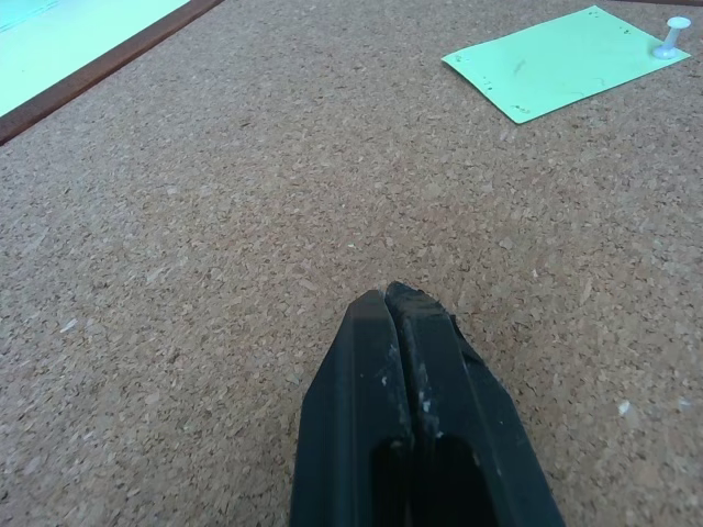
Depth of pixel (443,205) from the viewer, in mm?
125 mm.
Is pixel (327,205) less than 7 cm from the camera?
No.
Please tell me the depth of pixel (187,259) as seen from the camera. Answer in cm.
12.5 cm.
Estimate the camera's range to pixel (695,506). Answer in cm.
7.4 cm.
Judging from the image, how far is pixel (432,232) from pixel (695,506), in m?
0.079 m.
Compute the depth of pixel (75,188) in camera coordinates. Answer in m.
0.154 m.
